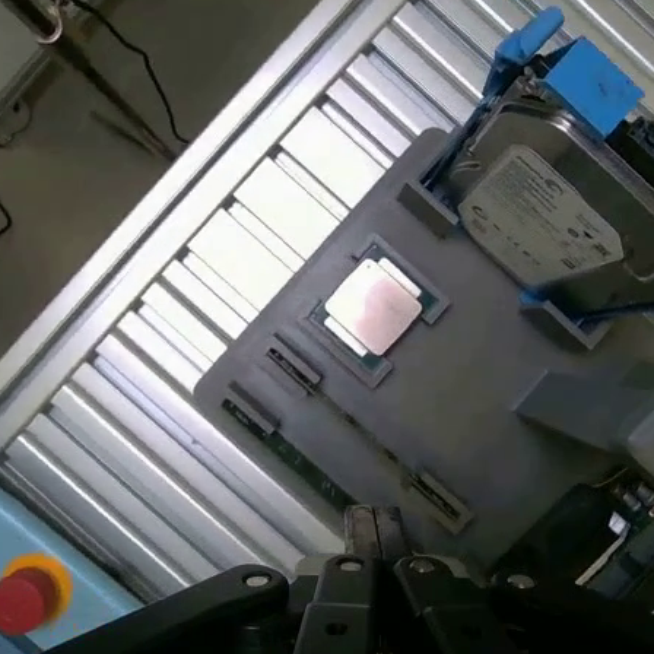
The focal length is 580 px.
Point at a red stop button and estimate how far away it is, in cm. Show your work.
Position in the image: (24, 599)
Opposite edges: (9, 575), (35, 628)
Apparent size = √((35 − 9)² + (628 − 575)²) = 59 px
Real size ≈ 2.8 cm
Distance = focal length × real size / apparent size = 580 × 2.8 / 59 = 27.5 cm
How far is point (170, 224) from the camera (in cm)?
33.3
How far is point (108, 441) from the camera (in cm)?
33.5
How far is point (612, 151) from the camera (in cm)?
17.6
